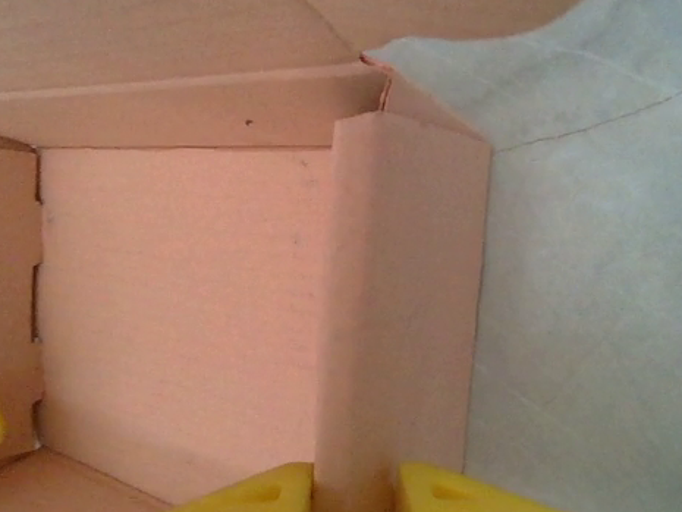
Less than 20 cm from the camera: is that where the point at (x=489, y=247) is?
yes
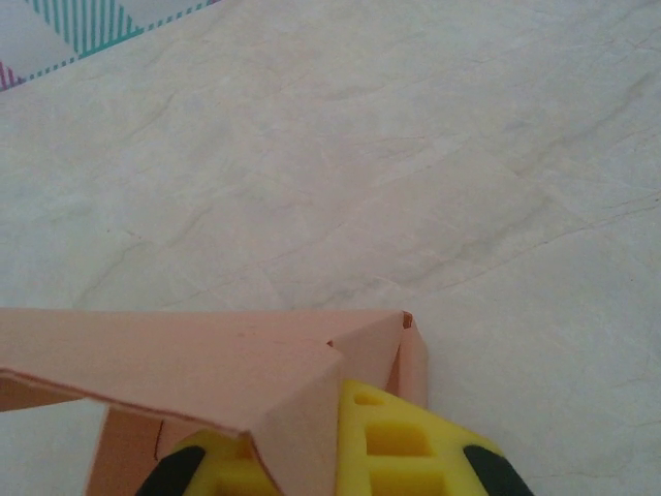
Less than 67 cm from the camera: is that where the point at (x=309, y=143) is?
yes
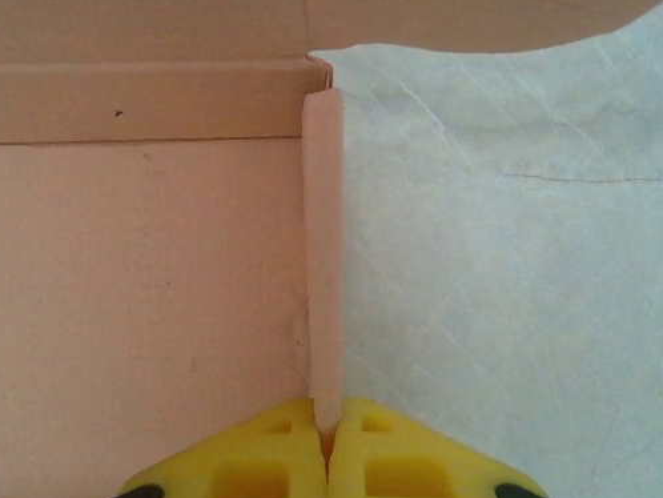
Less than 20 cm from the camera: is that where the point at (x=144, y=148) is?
yes
